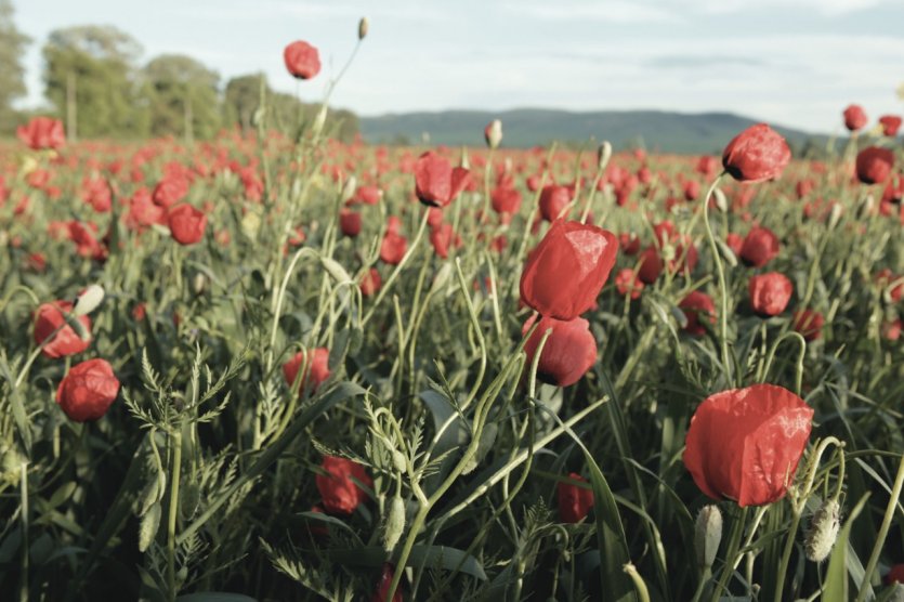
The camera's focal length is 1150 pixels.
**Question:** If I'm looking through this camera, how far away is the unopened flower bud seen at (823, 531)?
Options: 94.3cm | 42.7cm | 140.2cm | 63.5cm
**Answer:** 42.7cm

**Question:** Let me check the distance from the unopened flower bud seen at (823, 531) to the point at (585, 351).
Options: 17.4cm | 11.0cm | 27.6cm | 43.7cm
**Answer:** 11.0cm

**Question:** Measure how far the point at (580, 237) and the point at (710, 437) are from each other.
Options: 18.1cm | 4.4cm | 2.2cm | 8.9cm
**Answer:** 8.9cm

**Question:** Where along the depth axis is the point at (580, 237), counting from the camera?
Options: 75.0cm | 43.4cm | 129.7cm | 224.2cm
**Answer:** 43.4cm

